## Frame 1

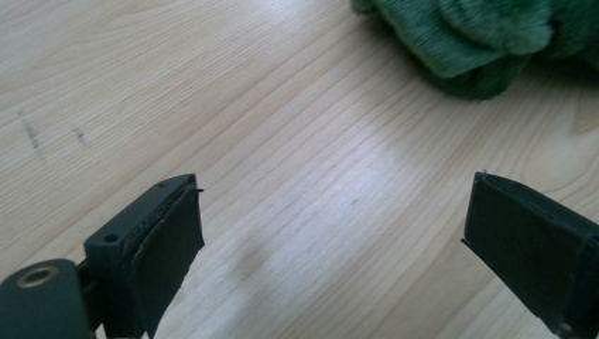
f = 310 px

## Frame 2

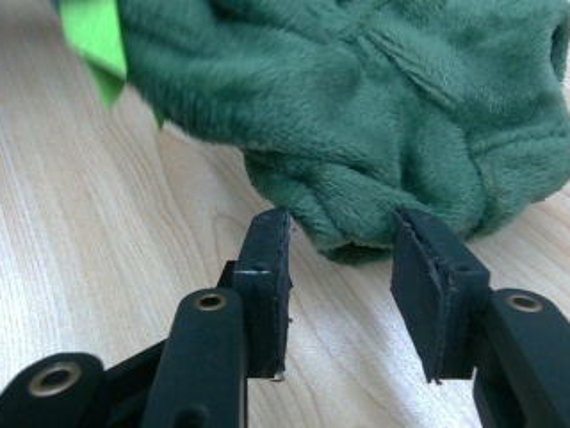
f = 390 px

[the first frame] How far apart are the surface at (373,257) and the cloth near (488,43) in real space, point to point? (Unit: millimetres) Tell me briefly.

Straight line: 105 mm.

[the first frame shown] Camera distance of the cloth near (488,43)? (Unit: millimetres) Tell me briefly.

Somewhere near 131 mm.

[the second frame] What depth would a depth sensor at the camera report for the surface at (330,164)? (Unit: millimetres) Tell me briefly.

Its depth is about 110 mm.

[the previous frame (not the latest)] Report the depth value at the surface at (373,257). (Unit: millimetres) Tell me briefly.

The surface at (373,257) sits about 129 mm away.

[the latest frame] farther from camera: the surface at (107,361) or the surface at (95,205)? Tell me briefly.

The surface at (95,205), I'd say.

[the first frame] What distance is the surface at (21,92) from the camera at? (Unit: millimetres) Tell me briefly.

175 mm from the camera.

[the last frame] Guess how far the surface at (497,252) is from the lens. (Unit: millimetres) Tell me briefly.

It's 147 mm away.

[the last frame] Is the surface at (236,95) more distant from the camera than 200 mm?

Nope.

